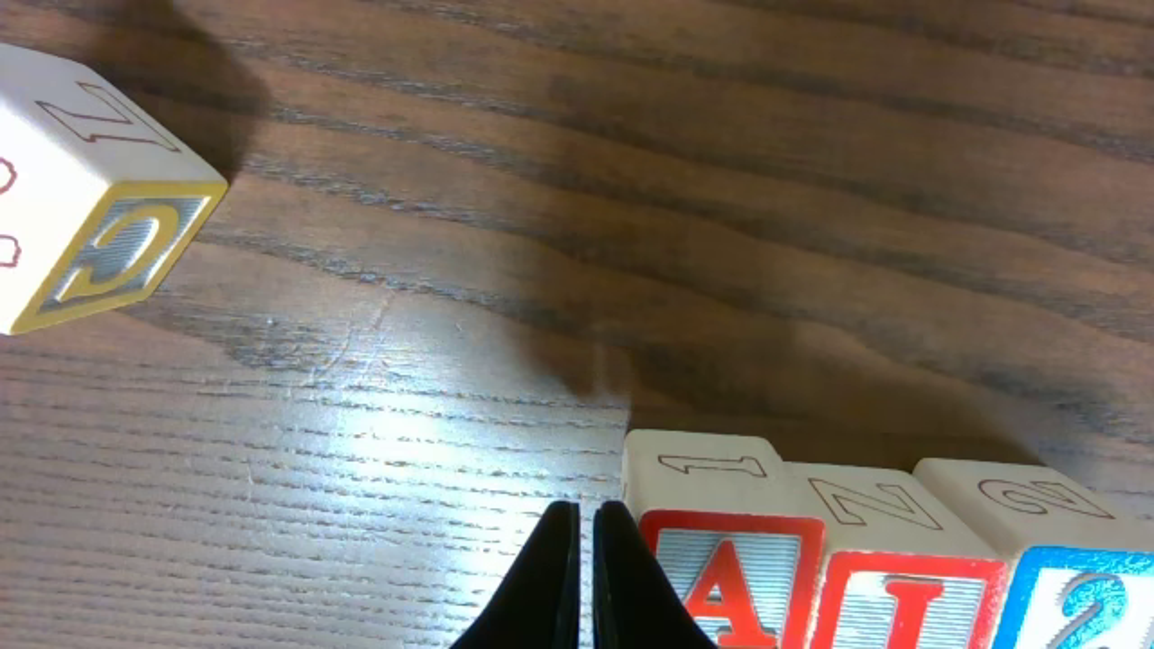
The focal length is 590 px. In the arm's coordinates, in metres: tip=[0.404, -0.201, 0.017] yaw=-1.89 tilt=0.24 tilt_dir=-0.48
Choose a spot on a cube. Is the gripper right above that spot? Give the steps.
Cube: pixel (911, 570)
Where the gripper would land: (571, 464)
Error right in the picture ~ 0.052 m
Error up in the picture ~ -0.003 m
Picture right, in the arm's axes = (cos(yaw), sin(yaw)) = (cos(-1.89), sin(-1.89)) = (-0.314, -0.949)
Picture up, in the arm's axes = (-sin(yaw), cos(yaw)) = (0.949, -0.314)
Move = error right * picture right + error up * picture up = 0.052 * (-0.314, -0.949) + (-0.003) * (0.949, -0.314) = (-0.019, -0.048) m
New position = tip + move = (0.404, -0.201) + (-0.019, -0.048) = (0.385, -0.249) m
Distance to move = sqrt((-0.019)**2 + (-0.048)**2) = 0.052 m
Lined up (within 0.02 m)? 0.052 >= 0.02, so no
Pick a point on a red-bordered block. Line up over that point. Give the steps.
Red-bordered block: pixel (718, 550)
Where the gripper would land: (571, 464)
Error right in the picture ~ 0.022 m
Error up in the picture ~ 0.001 m
Picture right, in the arm's axes = (cos(yaw), sin(yaw)) = (cos(-1.89), sin(-1.89)) = (-0.314, -0.949)
Picture up, in the arm's axes = (-sin(yaw), cos(yaw)) = (0.949, -0.314)
Move = error right * picture right + error up * picture up = 0.022 * (-0.314, -0.949) + 0.001 * (0.949, -0.314) = (-0.006, -0.021) m
New position = tip + move = (0.404, -0.201) + (-0.006, -0.021) = (0.398, -0.222) m
Distance to move = sqrt((-0.006)**2 + (-0.021)**2) = 0.022 m
Lined up to begin with (within 0.02 m)? 0.022 >= 0.02, so no
